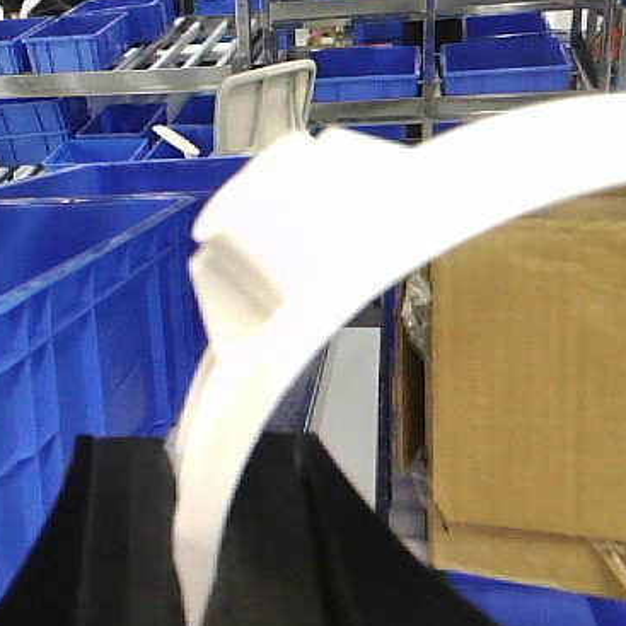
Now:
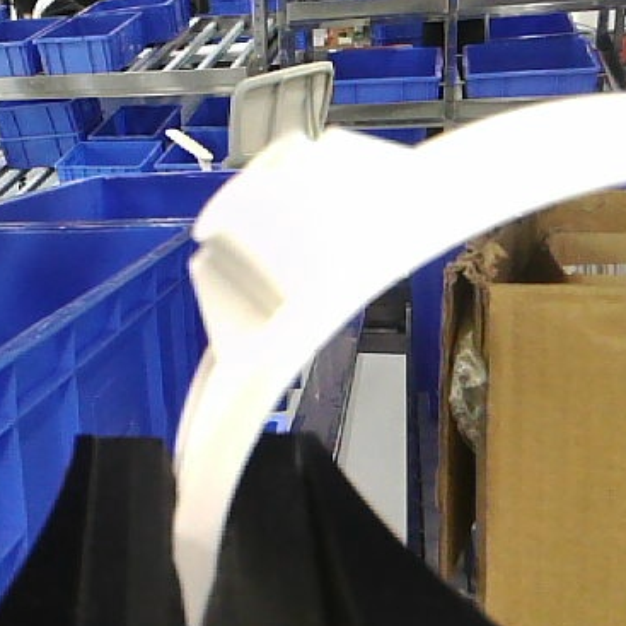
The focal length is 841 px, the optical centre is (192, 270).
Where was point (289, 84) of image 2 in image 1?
[272, 81]
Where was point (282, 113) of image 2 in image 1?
[266, 110]
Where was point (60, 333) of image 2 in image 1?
[83, 271]
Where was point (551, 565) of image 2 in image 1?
[484, 447]
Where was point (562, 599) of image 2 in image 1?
[493, 475]
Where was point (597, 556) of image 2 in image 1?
[520, 438]
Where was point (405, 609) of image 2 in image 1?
on the gripper
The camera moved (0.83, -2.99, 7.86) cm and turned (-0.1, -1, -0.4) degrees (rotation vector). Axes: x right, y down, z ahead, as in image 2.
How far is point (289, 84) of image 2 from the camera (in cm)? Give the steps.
Match in image 1: (272, 81)
Lens distortion: small
Without the rotation = (272, 81) rotated by (0.1, 1, 0.4) degrees = (288, 80)
Shift in y = 80 - 84 = -4 px, too small to triangulate
Depth: about 225.7 cm
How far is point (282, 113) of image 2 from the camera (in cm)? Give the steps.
Match in image 1: (266, 110)
Lens distortion: small
Without the rotation = (266, 110) rotated by (0.1, 1, 0.4) degrees = (282, 109)
Shift in y = 109 - 113 = -4 px, too small to triangulate
Depth: about 228.1 cm
